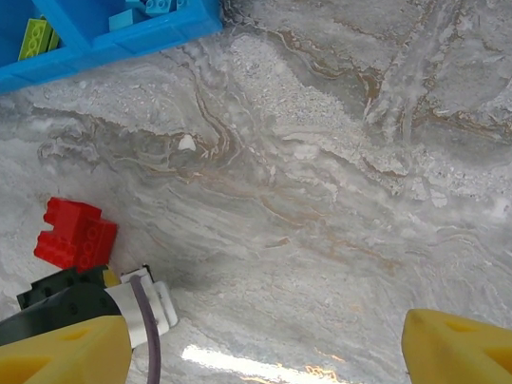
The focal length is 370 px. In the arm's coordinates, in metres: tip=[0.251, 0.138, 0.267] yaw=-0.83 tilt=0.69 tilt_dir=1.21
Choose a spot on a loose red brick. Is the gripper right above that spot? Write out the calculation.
Loose red brick: pixel (76, 232)
Where the gripper would land: (365, 272)
Error right in the picture ≈ -0.304 m
Error up in the picture ≈ 0.044 m
Picture right, in the arm's axes = (cos(yaw), sin(yaw)) = (cos(-0.83), sin(-0.83)) = (0.675, -0.738)
Picture up, in the arm's axes = (-sin(yaw), cos(yaw)) = (0.738, 0.675)
Move = error right · picture right + error up · picture up = -0.304 · (0.675, -0.738) + 0.044 · (0.738, 0.675) = (-0.173, 0.254) m
New position = tip + move = (0.251, 0.138) + (-0.173, 0.254) = (0.078, 0.392) m
Length of the move = √((-0.173)² + 0.254²) = 0.307 m
Lined up (within 0.02 m)? 0.307 ≥ 0.02, so no
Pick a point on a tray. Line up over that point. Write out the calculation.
Tray: pixel (98, 47)
Where the gripper would land: (365, 272)
Error right in the picture ≈ -0.255 m
Error up in the picture ≈ 0.238 m
Picture right, in the arm's axes = (cos(yaw), sin(yaw)) = (cos(-0.83), sin(-0.83)) = (0.675, -0.738)
Picture up, in the arm's axes = (-sin(yaw), cos(yaw)) = (0.738, 0.675)
Move = error right · picture right + error up · picture up = -0.255 · (0.675, -0.738) + 0.238 · (0.738, 0.675) = (0.004, 0.349) m
New position = tip + move = (0.251, 0.138) + (0.004, 0.349) = (0.255, 0.487) m
Length of the move = √(0.004² + 0.349²) = 0.349 m
Lined up before the move (within 0.02 m)? 0.349 ≥ 0.02, so no
